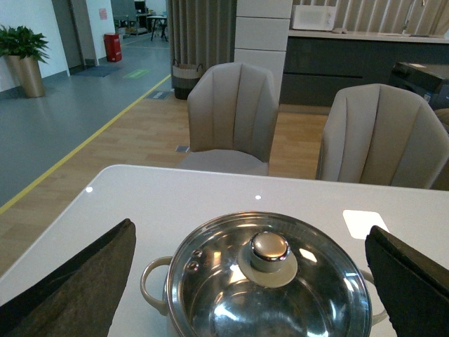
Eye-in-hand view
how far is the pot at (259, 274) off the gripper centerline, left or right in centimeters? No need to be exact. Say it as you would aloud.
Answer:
Right three centimetres
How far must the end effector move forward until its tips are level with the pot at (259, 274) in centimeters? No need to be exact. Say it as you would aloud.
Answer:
Thirteen centimetres
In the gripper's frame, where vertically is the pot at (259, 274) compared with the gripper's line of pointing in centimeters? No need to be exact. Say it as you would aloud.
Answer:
Down eighteen centimetres
